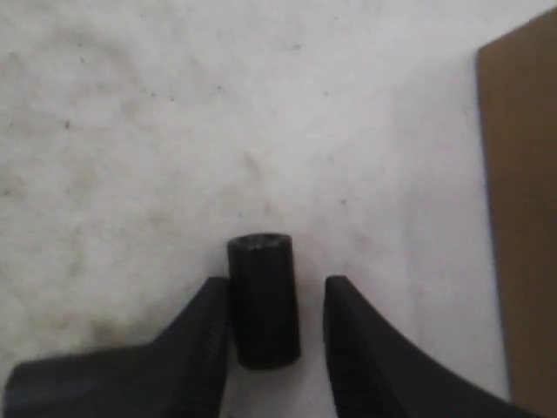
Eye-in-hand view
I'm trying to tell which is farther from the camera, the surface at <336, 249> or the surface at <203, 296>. The surface at <336, 249>
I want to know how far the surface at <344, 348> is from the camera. 4 in
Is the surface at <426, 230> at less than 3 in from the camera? No
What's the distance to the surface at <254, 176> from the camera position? 5 in
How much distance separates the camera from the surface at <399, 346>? 3 in
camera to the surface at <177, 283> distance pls 5 in
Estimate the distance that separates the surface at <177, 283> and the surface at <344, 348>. 2 in
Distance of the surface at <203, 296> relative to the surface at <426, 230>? 3 in
